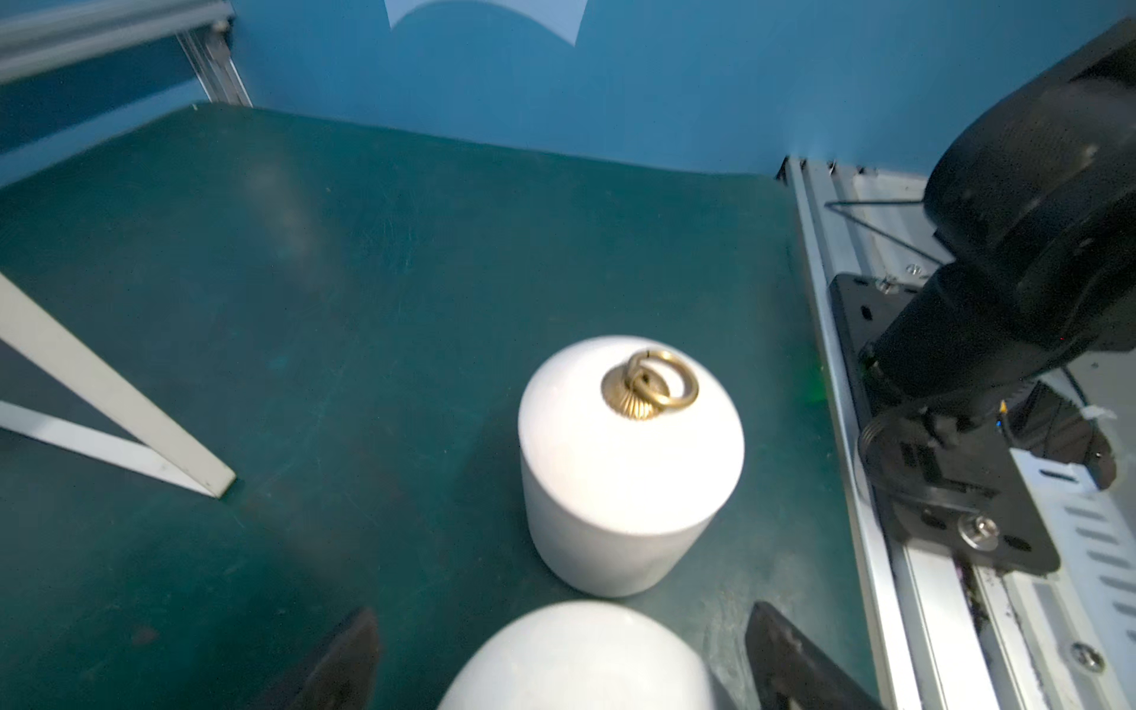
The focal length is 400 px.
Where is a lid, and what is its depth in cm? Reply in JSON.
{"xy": [641, 477], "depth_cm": 11.6}
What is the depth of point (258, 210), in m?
0.316
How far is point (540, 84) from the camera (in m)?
0.440
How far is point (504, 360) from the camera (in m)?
0.243
